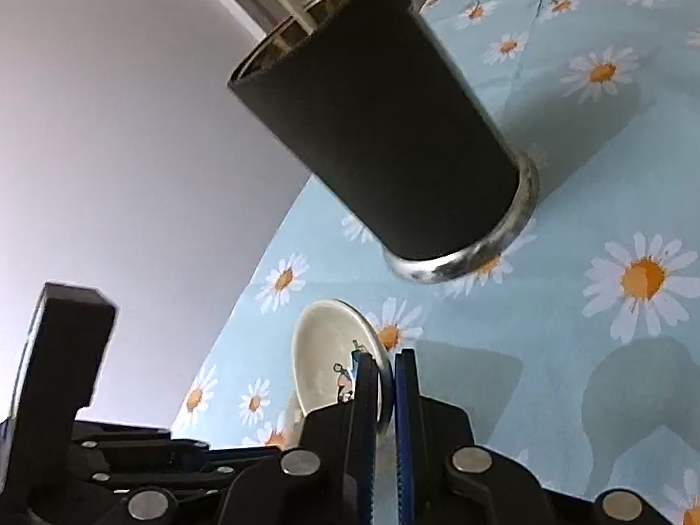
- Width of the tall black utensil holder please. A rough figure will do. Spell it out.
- four inches
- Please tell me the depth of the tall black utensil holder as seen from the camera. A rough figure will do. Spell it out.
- nine inches
